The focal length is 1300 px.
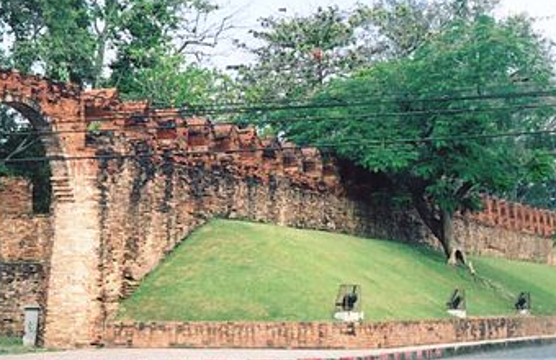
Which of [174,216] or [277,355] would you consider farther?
[174,216]

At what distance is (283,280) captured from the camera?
28678 mm

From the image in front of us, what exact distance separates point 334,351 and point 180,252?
21.6 ft

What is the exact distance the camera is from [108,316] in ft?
92.9

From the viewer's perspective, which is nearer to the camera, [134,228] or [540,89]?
[134,228]

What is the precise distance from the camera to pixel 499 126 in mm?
39361

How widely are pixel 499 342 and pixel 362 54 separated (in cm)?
2568

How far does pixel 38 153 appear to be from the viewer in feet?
147

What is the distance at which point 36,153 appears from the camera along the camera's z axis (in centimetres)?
4472

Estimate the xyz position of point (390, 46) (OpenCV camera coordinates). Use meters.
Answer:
(4.75, -5.66, 55.48)

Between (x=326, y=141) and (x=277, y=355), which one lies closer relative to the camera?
(x=277, y=355)

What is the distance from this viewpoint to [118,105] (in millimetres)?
30463

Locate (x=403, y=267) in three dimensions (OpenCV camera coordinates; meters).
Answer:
(3.49, 2.44, 36.73)

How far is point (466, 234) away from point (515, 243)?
725cm

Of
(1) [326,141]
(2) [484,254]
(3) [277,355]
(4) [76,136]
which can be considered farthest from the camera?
(2) [484,254]

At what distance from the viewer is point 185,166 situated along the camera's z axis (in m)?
32.3

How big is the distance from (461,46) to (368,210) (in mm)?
7188

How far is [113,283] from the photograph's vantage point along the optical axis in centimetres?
2866

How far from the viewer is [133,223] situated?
29.9 meters

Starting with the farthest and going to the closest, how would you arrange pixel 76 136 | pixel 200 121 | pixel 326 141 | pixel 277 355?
pixel 326 141 > pixel 200 121 > pixel 76 136 > pixel 277 355

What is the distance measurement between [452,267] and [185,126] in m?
11.5

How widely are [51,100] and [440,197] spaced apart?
53.7ft

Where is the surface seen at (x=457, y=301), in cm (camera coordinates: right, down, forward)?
(439, 299, 3238)
